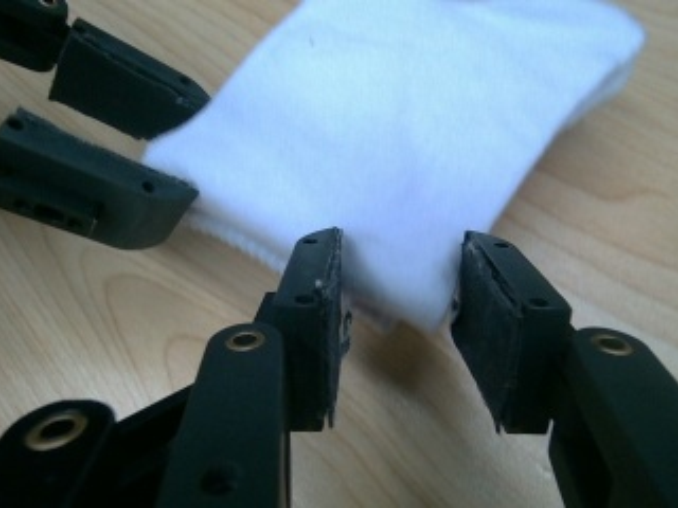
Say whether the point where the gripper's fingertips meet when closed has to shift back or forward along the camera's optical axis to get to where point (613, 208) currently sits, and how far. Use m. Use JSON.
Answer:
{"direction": "forward", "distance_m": 0.022}

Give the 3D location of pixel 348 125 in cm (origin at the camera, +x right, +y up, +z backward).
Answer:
(0.2, 3.0, -10.7)

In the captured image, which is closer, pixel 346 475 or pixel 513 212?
pixel 346 475

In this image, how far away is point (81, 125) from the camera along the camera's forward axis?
174mm

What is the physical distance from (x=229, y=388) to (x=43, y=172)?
0.070m

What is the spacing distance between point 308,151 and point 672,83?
0.457 ft

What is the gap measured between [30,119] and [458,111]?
0.299 feet

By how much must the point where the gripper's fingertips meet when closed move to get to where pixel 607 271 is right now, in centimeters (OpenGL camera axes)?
(6.0, 0.1, -1.2)

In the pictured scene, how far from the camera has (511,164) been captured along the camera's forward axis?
0.327ft

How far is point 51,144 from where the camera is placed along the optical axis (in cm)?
9.7

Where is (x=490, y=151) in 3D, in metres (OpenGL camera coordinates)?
(0.034, 0.023, -0.101)

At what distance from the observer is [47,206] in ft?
0.331

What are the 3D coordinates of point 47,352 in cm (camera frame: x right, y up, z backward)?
(-8.1, -2.7, -13.2)

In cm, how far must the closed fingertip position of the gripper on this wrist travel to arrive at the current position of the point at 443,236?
1.9

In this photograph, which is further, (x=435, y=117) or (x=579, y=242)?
(x=579, y=242)

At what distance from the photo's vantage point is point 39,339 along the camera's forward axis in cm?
13.4

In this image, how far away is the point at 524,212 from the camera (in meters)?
0.136

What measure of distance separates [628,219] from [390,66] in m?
0.083

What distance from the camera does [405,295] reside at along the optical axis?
0.319 ft

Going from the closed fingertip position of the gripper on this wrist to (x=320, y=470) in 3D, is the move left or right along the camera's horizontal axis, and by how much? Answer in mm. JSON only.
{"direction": "left", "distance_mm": 19}

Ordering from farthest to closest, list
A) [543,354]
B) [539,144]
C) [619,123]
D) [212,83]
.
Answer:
[212,83], [619,123], [539,144], [543,354]

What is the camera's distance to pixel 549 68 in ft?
0.348

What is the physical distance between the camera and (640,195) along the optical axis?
135 millimetres

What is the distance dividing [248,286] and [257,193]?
1.55 inches

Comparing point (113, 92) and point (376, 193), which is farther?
point (113, 92)

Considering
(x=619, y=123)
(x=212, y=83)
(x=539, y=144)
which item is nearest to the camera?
(x=539, y=144)

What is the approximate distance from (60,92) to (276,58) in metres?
0.060
